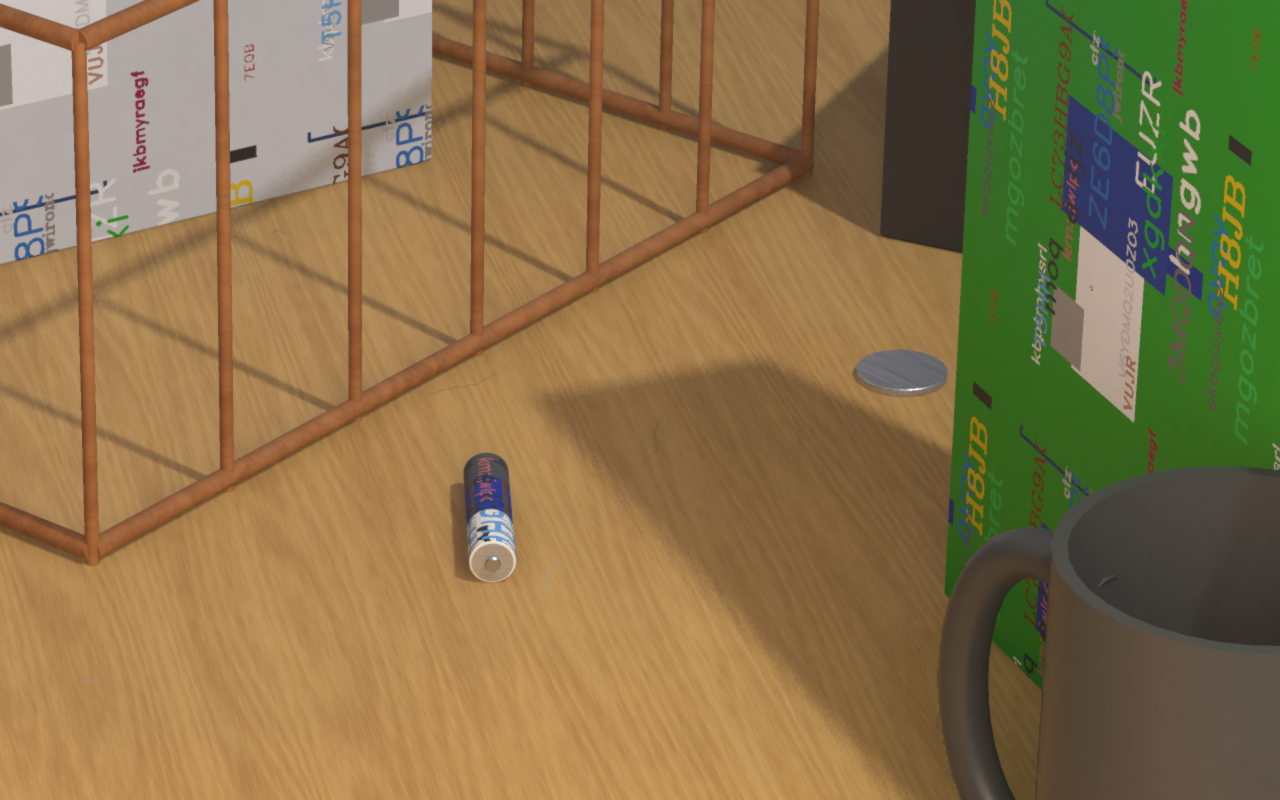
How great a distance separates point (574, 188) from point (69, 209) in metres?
0.134

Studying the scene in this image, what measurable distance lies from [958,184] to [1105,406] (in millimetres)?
250

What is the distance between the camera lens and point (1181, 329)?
108.1 centimetres

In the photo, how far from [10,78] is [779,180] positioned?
20.4 centimetres

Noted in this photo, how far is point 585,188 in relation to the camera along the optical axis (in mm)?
1401

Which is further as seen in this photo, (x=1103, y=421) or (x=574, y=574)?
(x=574, y=574)

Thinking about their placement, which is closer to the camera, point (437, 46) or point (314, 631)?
point (314, 631)

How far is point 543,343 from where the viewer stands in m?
1.318

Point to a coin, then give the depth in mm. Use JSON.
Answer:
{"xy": [901, 373], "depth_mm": 1303}

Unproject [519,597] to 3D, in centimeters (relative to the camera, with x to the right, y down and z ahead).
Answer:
(-2.7, 4.4, 120.3)

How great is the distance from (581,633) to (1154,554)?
0.199m

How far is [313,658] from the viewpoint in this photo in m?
1.176

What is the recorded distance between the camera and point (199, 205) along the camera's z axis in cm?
137.8

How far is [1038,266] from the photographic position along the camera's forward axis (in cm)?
113.6

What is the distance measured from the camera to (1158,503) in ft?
3.346

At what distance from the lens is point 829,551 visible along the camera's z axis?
122.5 cm

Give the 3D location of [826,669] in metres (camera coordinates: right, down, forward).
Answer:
(0.041, 0.059, 1.176)

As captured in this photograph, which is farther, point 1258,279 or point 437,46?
point 437,46
